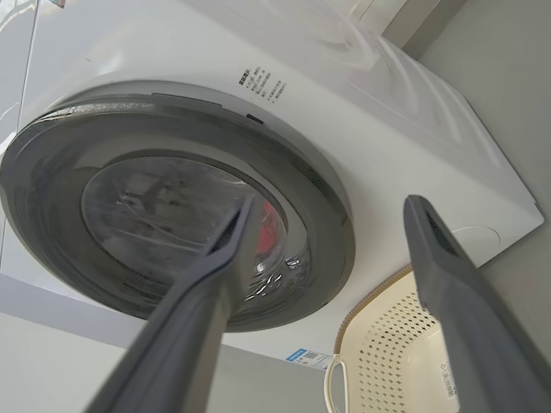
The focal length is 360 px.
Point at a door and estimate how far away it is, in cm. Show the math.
Location: (48, 177)
Endpoints: (0, 182), (352, 236)
Size in pixels = √((352 − 0)² + (236 − 182)²) = 356 px
Actual size ≈ 44.6 cm
Depth = focal length × actual size ÷ size in pixels = 360 × 44.6 ÷ 356 = 45.1 cm
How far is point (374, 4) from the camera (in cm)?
131.1
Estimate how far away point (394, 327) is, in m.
0.669
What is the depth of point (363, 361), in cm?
65.7
